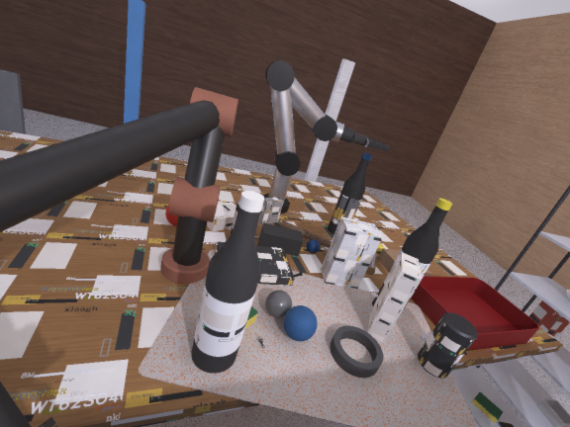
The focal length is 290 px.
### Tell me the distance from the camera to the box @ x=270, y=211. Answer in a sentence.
By my estimate, the box @ x=270, y=211 is 0.971 m from the camera.

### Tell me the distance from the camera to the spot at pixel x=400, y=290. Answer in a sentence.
By my estimate, the spot at pixel x=400, y=290 is 0.581 m from the camera.

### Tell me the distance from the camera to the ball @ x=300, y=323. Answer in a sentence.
By my estimate, the ball @ x=300, y=323 is 0.543 m from the camera.

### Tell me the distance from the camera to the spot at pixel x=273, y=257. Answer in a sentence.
By my estimate, the spot at pixel x=273, y=257 is 0.772 m from the camera.

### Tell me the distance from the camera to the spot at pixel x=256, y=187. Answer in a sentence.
By my estimate, the spot at pixel x=256, y=187 is 1.271 m from the camera.

